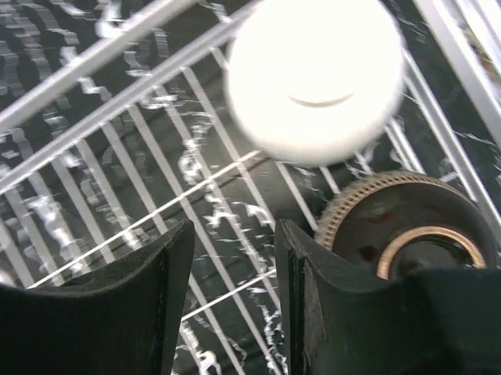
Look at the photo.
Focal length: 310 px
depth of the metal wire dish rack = 294 millimetres
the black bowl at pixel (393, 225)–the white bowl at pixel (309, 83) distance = 91 millimetres
